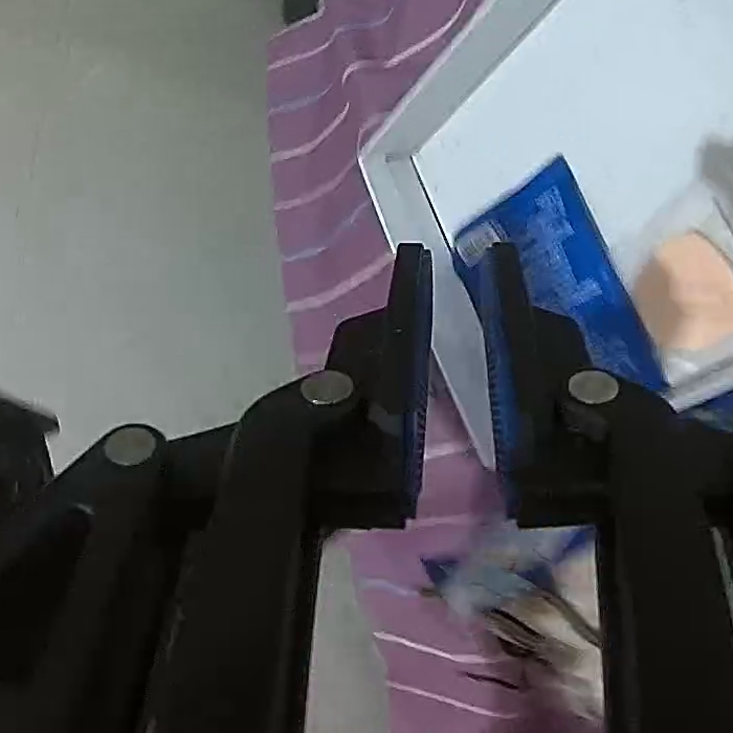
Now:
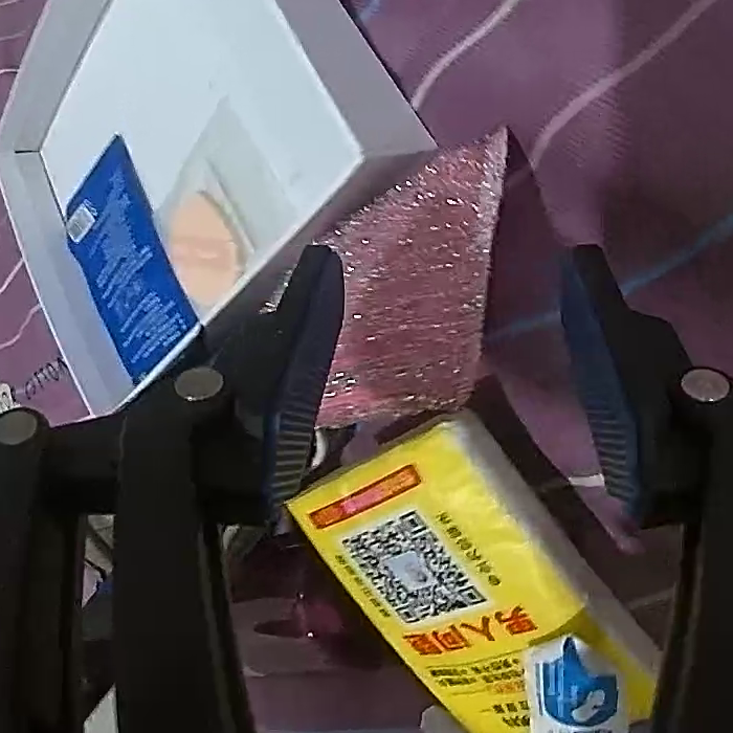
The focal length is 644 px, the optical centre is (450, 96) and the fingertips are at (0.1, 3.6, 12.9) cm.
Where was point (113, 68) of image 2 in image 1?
[550, 77]
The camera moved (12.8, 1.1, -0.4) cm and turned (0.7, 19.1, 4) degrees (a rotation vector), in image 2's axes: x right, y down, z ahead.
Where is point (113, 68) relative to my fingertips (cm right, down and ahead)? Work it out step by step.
In image 1: (550, 77)
Lens distortion: too large to triangulate
Depth by eye ~ 31.1 cm
Right of the camera ~ -18.0 cm
Down from the camera ~ -1.5 cm
Offset = (right, down, depth) - fingertips = (-18.0, -1.5, 31.1) - (0.1, 3.6, 12.9) = (-18.1, -5.1, 18.2) cm
If I closed now, would that point be between the fingertips? no
